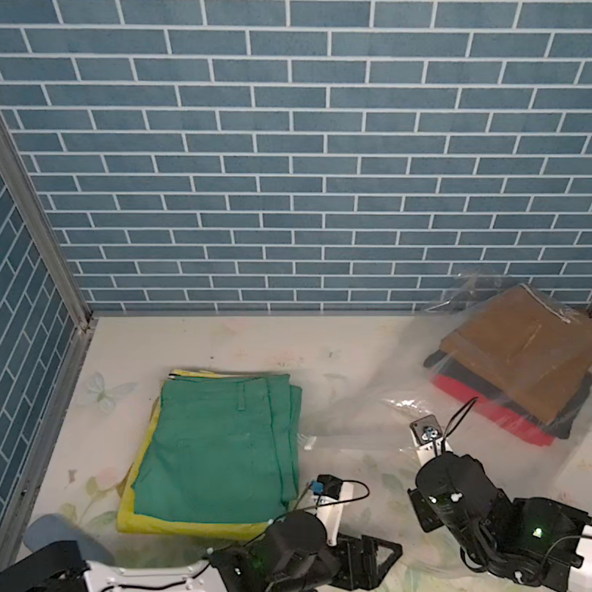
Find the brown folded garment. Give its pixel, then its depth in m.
(520, 342), 1.076 m
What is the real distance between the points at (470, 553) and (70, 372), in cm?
94.6
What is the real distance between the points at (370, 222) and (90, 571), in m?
0.820
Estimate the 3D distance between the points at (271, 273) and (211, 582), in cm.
72.8
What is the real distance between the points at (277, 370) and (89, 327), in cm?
45.9
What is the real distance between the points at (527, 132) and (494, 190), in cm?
12.1
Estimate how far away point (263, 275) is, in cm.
119.2
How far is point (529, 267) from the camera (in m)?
1.175
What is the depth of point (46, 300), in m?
1.135
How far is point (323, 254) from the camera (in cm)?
114.4
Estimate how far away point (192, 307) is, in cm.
125.9
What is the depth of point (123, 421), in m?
1.054
